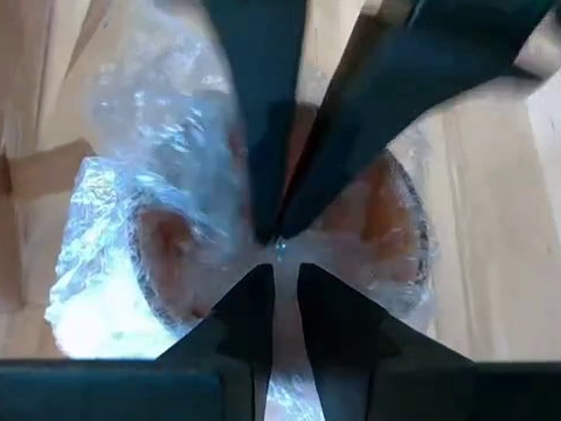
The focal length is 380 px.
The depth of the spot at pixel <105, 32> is 9.7in.
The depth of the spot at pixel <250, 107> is 3.6in.
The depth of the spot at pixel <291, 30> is 2.9in.
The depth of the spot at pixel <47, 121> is 8.5in.
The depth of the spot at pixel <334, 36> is 11.0in.
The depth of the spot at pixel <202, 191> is 4.6in.
